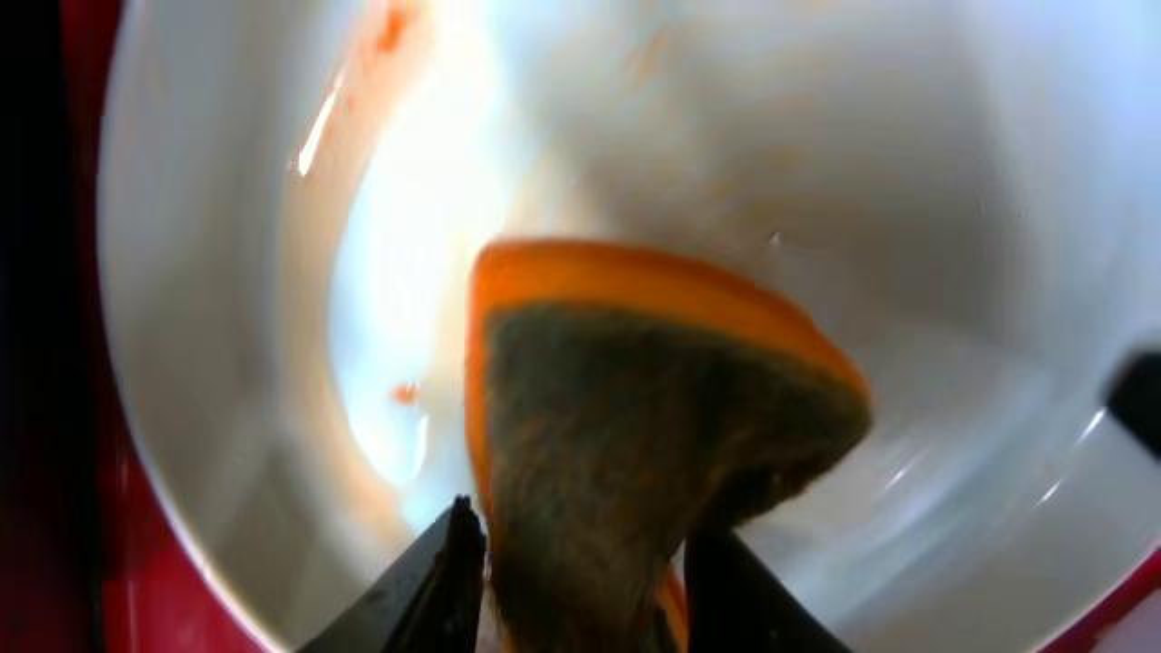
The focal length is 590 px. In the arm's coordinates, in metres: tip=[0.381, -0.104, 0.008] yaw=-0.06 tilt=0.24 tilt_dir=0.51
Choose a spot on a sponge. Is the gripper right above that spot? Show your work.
Sponge: at (634, 418)
Where the gripper would land: (576, 536)
Error right in the image ≈ 0.010 m
Error up in the image ≈ 0.019 m
Image right, in the arm's axes = (cos(yaw), sin(yaw)) = (cos(-0.06), sin(-0.06)) = (0.998, -0.060)
Image up, in the arm's axes = (-sin(yaw), cos(yaw)) = (0.060, 0.998)
Move = error right * image right + error up * image up = 0.010 * (0.998, -0.060) + 0.019 * (0.060, 0.998) = (0.011, 0.018) m
Target = tip + move = (0.381, -0.104) + (0.011, 0.018) = (0.392, -0.086) m
Length of the move = sqrt(0.011^2 + 0.018^2) = 0.021 m
Lined up (within 0.02 m)? 0.021 >= 0.02, so no
